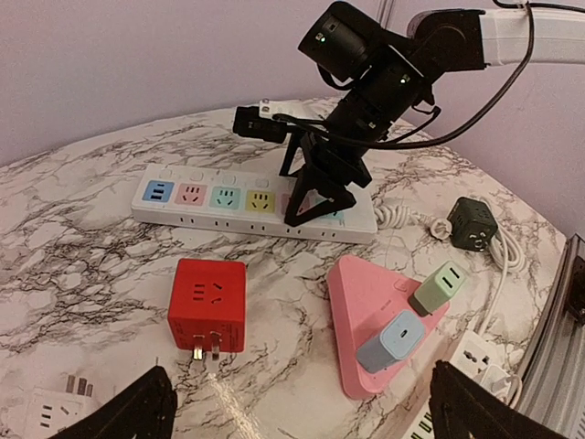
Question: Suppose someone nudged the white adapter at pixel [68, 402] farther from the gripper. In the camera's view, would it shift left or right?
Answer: left

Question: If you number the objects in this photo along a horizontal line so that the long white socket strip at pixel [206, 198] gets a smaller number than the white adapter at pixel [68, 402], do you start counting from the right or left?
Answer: right

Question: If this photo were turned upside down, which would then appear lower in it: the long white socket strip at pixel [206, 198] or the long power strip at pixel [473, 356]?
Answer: the long white socket strip

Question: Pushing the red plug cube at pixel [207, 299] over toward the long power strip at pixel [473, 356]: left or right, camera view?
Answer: right

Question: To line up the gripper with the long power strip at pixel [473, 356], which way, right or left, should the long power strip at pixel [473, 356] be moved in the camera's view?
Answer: left

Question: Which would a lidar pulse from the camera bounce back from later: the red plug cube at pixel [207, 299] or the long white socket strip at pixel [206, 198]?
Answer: the long white socket strip

